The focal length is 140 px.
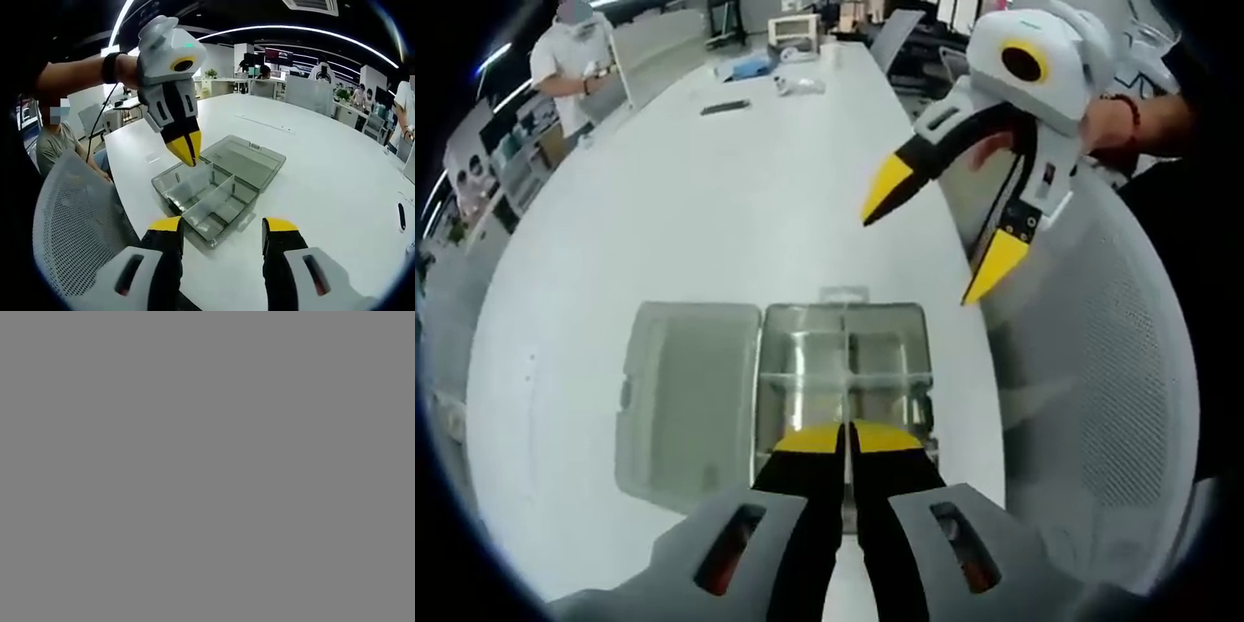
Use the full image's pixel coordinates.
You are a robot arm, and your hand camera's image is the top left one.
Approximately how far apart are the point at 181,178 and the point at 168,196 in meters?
0.082

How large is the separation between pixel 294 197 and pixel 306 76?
5.821 m

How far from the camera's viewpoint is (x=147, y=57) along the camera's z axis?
0.103 m

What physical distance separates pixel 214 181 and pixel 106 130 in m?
2.602

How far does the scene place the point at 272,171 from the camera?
0.255 metres

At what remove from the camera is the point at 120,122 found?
64.15 inches

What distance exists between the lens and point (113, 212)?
0.204 metres

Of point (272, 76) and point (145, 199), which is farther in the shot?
point (272, 76)

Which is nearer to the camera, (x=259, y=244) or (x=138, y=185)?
(x=259, y=244)

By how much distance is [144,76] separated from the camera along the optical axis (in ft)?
0.388

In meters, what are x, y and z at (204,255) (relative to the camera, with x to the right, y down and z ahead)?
(-0.020, 0.145, 0.163)

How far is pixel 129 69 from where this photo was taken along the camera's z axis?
0.447 ft

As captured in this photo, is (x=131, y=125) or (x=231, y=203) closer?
(x=231, y=203)

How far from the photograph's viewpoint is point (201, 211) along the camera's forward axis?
201 millimetres

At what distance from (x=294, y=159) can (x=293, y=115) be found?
48.2 cm

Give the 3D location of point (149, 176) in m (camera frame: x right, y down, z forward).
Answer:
(-0.170, 0.048, 0.308)

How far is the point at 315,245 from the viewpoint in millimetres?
148
